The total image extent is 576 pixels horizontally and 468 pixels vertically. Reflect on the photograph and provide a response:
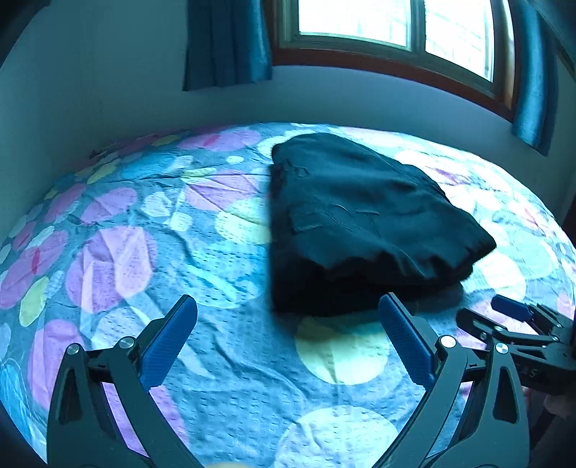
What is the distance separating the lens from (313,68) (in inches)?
24.09

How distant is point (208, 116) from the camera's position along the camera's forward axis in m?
0.732

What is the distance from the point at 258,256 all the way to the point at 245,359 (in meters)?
0.120

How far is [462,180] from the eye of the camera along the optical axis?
39.6 cm

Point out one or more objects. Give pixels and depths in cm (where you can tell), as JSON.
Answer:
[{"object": "window", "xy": [392, 25]}, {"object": "bedspread", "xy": [143, 252], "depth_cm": 24.3}]

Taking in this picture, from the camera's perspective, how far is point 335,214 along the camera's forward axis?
0.195m

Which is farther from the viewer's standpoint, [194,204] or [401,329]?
[194,204]

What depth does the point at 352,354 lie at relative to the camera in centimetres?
16.1

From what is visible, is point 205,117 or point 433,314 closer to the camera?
point 433,314

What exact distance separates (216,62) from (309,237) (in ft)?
2.104

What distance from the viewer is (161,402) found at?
11.5 centimetres

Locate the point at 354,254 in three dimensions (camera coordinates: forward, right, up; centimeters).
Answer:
(15.5, 4.8, -1.5)

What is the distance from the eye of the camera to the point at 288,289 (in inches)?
6.83

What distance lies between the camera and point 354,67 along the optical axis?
59.6 centimetres

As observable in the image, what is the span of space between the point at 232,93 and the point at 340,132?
0.439 m

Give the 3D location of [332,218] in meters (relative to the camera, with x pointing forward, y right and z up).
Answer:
(0.187, 0.038, 0.013)

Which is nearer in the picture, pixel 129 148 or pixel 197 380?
pixel 197 380

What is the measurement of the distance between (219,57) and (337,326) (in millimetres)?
714
